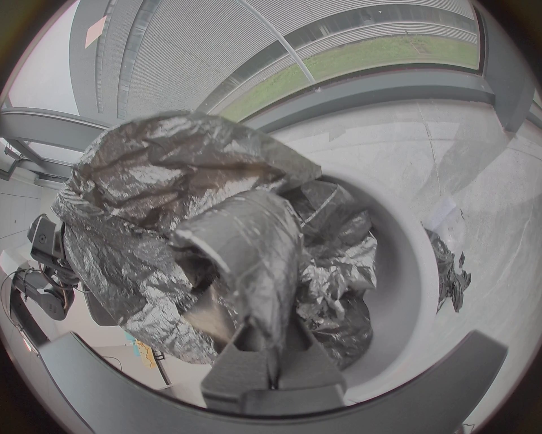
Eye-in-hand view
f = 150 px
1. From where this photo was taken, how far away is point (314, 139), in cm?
About 37.0 centimetres.
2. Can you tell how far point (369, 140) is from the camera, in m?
Somewhere near 0.277 metres.
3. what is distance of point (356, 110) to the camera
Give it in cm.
It's 29.5 centimetres away.
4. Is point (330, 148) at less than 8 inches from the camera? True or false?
False
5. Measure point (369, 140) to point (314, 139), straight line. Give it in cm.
~14.7 centimetres
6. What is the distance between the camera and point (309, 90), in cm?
I'd say 33.7 centimetres.
